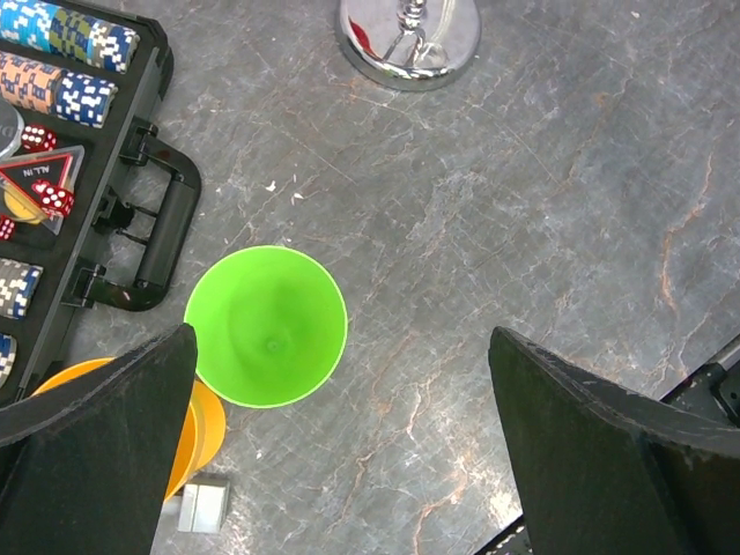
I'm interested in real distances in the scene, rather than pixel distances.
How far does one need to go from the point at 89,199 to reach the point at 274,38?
0.239 meters

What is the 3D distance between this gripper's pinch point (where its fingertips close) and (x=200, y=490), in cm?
26.6

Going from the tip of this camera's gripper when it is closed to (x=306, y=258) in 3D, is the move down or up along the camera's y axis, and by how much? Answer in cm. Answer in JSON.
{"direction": "up", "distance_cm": 2.9}

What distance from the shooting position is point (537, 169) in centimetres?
49.2

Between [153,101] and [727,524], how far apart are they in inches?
18.02

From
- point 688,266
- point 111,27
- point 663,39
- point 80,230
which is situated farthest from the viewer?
point 663,39

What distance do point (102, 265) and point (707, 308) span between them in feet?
1.759

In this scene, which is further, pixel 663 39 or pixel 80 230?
pixel 663 39

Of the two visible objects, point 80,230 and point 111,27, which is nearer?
point 80,230

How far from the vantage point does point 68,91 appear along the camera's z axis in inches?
14.48

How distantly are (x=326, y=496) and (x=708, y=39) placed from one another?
62.8cm

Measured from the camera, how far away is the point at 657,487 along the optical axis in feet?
0.232

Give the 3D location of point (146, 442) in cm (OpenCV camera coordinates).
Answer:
(-5.0, 3.7, 10.9)

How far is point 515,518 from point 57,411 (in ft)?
1.342

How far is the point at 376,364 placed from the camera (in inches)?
16.60

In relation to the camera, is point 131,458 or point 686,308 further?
point 686,308

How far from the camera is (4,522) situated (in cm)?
6.3

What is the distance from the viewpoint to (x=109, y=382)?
0.320ft

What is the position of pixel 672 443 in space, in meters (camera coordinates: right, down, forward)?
(0.041, 0.023, 0.069)

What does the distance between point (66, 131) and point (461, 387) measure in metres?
0.378

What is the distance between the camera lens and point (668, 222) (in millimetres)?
501

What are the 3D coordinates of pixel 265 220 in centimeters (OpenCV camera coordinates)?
(-9.2, -5.0, 43.6)

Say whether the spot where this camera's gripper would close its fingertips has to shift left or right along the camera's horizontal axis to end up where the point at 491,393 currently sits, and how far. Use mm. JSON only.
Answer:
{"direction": "right", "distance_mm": 112}

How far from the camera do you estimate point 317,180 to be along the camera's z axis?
1.485 ft

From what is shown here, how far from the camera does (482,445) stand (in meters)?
0.420

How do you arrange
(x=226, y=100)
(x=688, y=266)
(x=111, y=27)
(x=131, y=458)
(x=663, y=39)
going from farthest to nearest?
(x=663, y=39) > (x=688, y=266) > (x=226, y=100) > (x=111, y=27) > (x=131, y=458)

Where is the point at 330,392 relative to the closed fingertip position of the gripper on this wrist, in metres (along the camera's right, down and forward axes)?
(-0.026, 0.076, 0.261)
